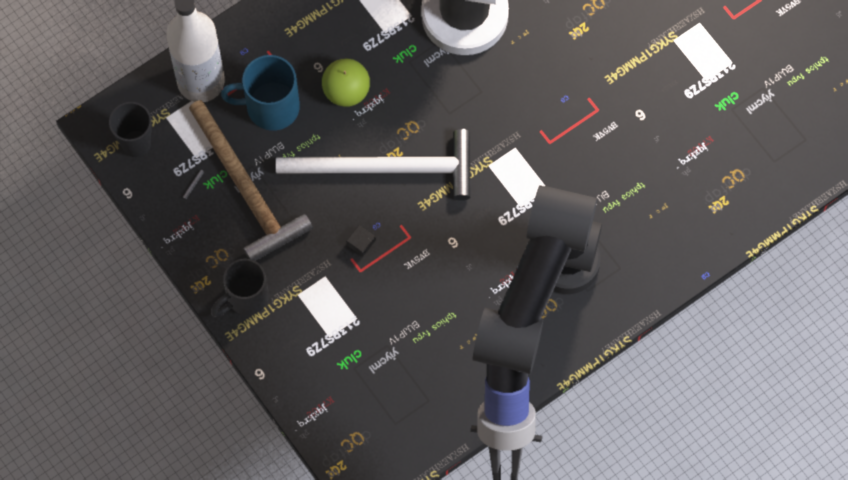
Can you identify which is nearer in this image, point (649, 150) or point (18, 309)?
point (649, 150)

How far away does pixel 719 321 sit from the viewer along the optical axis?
5.25m

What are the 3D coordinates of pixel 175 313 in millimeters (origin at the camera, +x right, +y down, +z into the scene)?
(-445, 132, 5267)

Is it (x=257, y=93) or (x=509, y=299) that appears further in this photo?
(x=257, y=93)

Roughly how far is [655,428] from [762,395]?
200 millimetres

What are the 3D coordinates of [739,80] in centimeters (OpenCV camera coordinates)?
(50.3, -25.4, 468.5)

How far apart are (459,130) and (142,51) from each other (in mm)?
1008

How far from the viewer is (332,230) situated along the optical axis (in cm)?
460.6

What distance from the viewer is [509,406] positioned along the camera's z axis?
13.537 ft

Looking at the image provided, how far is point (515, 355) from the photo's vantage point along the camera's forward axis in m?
4.06

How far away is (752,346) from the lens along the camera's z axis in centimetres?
523.5

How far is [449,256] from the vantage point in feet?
15.06

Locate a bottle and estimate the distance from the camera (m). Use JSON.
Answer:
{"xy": [195, 53], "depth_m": 4.504}

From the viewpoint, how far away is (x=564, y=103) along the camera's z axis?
4.67 meters

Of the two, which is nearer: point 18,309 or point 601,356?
point 601,356

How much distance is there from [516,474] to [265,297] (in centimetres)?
54.9

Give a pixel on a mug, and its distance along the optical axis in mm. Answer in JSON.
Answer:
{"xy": [268, 92], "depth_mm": 4682}

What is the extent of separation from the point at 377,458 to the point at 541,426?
76.1cm

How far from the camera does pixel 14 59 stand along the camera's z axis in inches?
214.08
